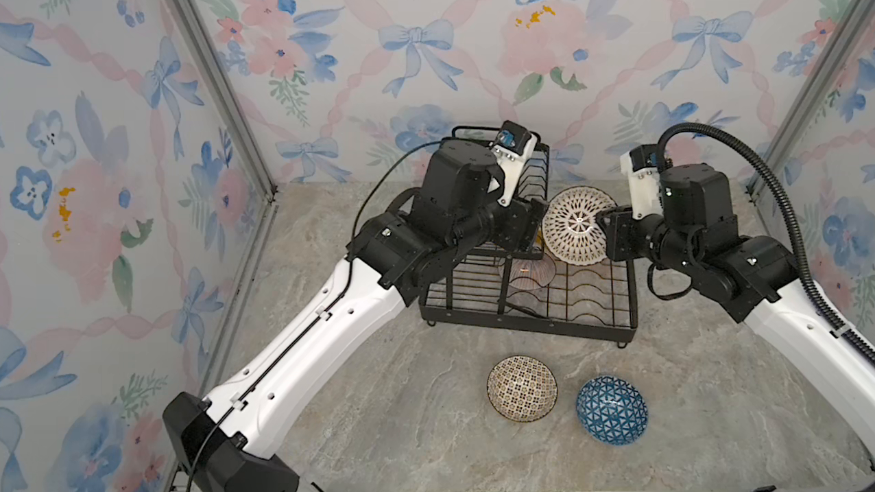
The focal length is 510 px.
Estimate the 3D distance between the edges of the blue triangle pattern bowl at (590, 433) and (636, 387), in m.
0.110
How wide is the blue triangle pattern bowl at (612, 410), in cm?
11.8
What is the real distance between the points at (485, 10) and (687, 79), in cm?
43.8
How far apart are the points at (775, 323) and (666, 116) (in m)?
0.733
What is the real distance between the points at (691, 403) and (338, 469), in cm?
61.0
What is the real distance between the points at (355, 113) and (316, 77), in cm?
10.8
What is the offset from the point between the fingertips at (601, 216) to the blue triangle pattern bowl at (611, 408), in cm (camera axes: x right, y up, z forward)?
4.6, -32.5, 12.6
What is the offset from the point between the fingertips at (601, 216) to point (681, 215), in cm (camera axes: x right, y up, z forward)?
4.2, -0.8, -19.9
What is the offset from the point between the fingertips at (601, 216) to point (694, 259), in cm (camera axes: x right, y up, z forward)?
4.7, -5.6, -21.7
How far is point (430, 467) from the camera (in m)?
0.831
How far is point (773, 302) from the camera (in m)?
0.485
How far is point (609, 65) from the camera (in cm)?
103.2
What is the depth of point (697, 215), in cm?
54.4
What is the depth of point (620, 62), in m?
1.021
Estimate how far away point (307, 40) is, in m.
0.981
